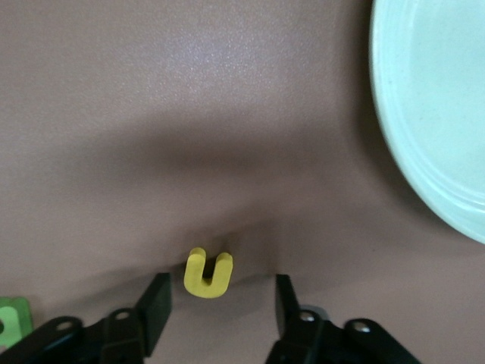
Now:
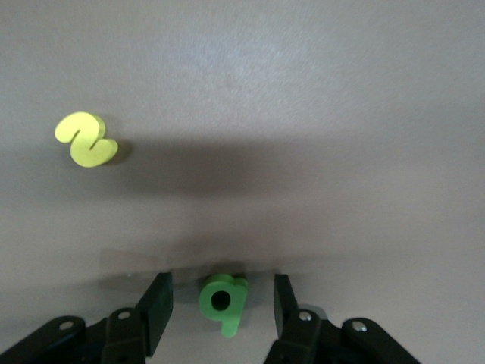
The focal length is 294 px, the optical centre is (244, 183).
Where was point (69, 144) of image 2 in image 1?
out of view
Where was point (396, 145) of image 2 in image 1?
[121, 135]
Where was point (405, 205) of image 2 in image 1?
[156, 195]
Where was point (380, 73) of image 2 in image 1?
[71, 62]
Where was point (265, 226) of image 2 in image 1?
[18, 246]
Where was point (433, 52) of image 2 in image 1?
[121, 26]
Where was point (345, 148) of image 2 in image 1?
[66, 150]
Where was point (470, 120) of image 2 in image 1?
[193, 88]
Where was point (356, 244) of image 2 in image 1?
[120, 245]
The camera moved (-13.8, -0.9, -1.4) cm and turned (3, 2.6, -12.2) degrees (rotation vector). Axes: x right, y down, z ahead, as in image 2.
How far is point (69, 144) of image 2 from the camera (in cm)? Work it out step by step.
Match in image 1: out of view, so can't triangulate
Depth ≈ 14.1 cm
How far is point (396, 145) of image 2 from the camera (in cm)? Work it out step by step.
Match in image 1: (121, 135)
Lens distortion: small
With the camera's turn undone = (121, 135) rotated by (-3, -2.6, 12.2) degrees = (118, 123)
Shift in x = 118 − 396 = -278 px
Pixels from centre = 118 − 244 = -126 px
Depth = (focal length × move right − pixels from centre × move ahead) ÷ shift = (294 × (-13.8) − (-126) × (-1.4)) ÷ (-278) = (-4057.2 − 176.4) ÷ (-278) = -4233.6 ÷ (-278) = 15.2 cm
